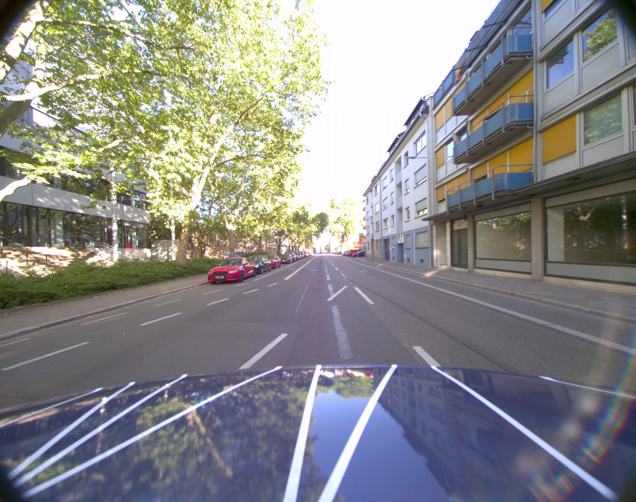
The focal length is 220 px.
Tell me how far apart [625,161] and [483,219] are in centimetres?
652

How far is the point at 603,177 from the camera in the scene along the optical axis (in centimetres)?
659

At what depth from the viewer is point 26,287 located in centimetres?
686

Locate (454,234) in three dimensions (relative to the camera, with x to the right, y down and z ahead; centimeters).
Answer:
(891, -125, 1467)

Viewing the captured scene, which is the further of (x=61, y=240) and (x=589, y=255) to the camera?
(x=61, y=240)

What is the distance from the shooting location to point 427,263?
60.5 feet

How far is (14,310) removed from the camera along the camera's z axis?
637cm

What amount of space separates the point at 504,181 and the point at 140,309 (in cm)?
1438

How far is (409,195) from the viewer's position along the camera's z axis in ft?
72.1

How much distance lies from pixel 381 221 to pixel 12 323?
1267 inches

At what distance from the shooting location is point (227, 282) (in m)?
11.8

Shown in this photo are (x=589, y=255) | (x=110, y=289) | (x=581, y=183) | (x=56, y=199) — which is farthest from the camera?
(x=56, y=199)

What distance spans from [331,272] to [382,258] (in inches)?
683

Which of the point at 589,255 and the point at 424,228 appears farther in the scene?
the point at 424,228

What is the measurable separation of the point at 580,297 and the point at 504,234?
6776 mm

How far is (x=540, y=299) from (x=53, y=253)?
24.9 m

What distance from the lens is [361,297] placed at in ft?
26.2

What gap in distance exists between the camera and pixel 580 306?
19.8ft

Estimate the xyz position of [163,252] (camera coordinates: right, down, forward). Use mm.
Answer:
(-25741, -153, 36921)

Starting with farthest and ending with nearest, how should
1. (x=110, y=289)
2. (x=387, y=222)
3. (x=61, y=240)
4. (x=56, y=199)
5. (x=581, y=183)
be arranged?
(x=387, y=222) > (x=61, y=240) > (x=56, y=199) > (x=110, y=289) > (x=581, y=183)

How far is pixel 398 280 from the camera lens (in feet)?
41.2

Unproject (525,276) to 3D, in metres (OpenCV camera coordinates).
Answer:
(8.88, 0.99, 9.61)

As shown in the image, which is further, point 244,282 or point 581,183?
point 244,282
